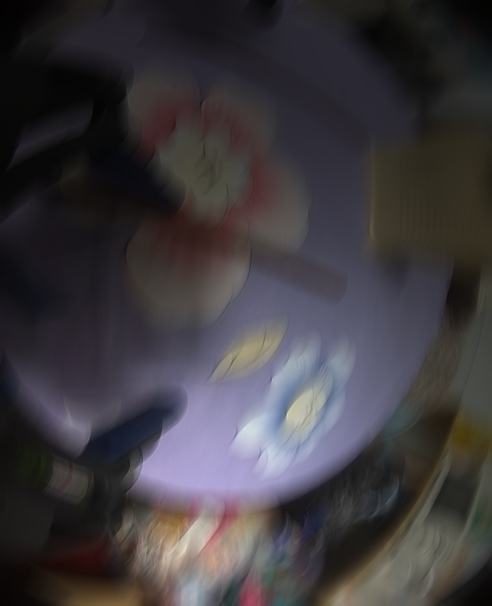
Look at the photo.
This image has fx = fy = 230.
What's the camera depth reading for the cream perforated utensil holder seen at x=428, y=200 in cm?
Approximately 14.8 centimeters.
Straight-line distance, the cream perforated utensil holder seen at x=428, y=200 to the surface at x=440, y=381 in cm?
approx 72.1 centimeters
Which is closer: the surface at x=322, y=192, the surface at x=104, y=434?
The surface at x=104, y=434 is closer.
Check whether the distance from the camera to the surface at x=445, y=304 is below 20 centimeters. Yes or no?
No.
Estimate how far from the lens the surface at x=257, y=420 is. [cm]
Around 17.1 centimeters.
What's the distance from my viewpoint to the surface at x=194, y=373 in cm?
Approximately 13.6 centimeters.
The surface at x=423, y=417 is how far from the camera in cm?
That's 89.0 centimeters.
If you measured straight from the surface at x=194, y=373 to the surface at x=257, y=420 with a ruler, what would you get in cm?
The distance is about 7.3 centimeters.
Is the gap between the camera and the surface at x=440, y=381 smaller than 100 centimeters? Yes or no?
Yes.
